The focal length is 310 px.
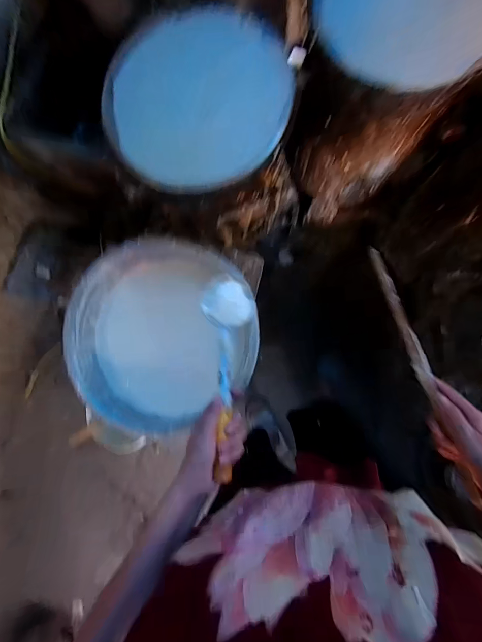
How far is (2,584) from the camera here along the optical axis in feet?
5.086

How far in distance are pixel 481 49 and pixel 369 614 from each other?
89.3cm

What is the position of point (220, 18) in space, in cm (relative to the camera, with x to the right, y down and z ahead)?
(-4.0, -59.3, 61.4)

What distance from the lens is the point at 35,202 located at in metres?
1.175

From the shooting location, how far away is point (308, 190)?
1.070 metres

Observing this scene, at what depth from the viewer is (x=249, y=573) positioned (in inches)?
10.87

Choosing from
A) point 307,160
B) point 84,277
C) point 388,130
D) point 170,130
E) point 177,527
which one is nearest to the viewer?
point 177,527

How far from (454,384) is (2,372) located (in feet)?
5.891

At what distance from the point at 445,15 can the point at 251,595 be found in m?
0.972

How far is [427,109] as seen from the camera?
26.33 inches

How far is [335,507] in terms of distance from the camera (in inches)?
14.22

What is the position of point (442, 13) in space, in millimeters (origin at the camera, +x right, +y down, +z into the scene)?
(392, -598, 613)

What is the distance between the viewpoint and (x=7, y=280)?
1.242m

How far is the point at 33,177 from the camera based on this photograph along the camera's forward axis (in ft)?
3.577

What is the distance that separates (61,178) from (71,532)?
59.77 inches

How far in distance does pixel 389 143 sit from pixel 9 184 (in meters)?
1.186

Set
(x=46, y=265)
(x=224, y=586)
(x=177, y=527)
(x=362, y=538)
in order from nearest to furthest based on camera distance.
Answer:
(x=224, y=586) → (x=362, y=538) → (x=177, y=527) → (x=46, y=265)

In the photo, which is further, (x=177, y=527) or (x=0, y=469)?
(x=0, y=469)

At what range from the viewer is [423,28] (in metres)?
0.619

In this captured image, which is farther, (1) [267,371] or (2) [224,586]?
(1) [267,371]

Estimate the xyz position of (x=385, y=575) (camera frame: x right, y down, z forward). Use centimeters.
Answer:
(12.6, 22.2, 27.2)

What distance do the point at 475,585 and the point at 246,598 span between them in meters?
0.184

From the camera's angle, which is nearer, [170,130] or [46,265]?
[170,130]
